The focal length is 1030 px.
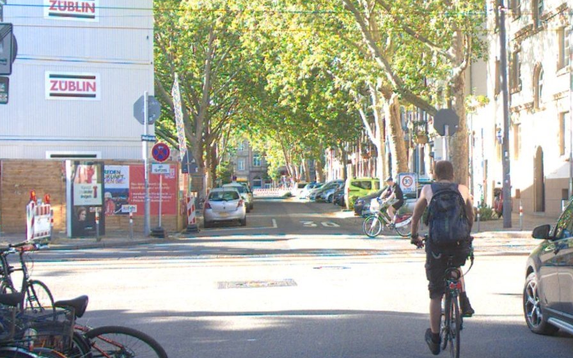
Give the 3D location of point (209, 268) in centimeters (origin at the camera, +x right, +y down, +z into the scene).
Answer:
(-155, 173, 2123)

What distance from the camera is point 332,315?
42.1ft

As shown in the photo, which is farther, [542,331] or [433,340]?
[542,331]

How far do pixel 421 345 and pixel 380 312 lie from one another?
8.93ft

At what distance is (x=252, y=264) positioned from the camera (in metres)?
22.1

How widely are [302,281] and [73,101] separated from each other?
23.5m

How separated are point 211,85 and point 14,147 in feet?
129

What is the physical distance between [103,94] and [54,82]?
183cm

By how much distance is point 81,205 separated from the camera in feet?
112

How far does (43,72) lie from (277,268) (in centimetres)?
2124

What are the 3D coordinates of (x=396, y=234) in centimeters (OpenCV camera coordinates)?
(368, 176, 3438)

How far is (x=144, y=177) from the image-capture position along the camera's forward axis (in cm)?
3838

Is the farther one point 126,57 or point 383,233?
point 126,57

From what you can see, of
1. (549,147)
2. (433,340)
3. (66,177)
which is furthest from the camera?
(549,147)

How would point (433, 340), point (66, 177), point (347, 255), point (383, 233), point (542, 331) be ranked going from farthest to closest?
point (66, 177), point (383, 233), point (347, 255), point (542, 331), point (433, 340)

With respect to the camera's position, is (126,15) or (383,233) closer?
(383,233)

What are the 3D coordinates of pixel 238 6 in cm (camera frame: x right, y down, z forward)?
(-200, -693, 4412)

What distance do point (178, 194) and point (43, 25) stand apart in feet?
25.4

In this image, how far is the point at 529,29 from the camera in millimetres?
43606

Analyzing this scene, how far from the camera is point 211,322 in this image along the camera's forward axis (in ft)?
42.4

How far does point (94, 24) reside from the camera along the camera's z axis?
39863 millimetres

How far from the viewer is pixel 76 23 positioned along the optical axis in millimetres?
39573

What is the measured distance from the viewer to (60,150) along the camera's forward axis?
3933 centimetres
